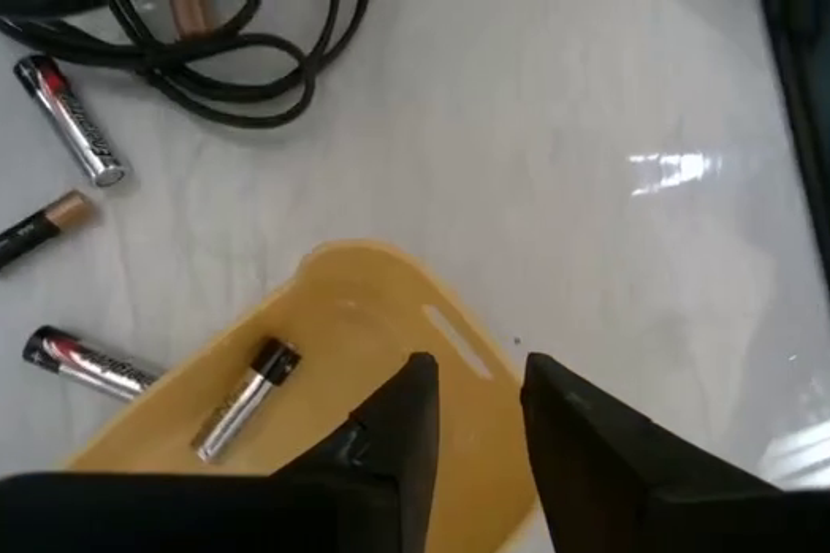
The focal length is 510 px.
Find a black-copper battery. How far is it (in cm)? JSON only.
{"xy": [26, 235], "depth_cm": 18.1}
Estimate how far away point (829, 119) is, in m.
0.281
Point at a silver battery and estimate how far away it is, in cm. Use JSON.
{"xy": [89, 362], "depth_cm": 18.4}
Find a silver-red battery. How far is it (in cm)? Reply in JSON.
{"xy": [68, 119], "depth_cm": 18.8}
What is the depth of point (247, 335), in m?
0.183
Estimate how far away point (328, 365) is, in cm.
20.2
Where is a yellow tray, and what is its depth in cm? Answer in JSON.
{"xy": [366, 317], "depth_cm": 20.4}
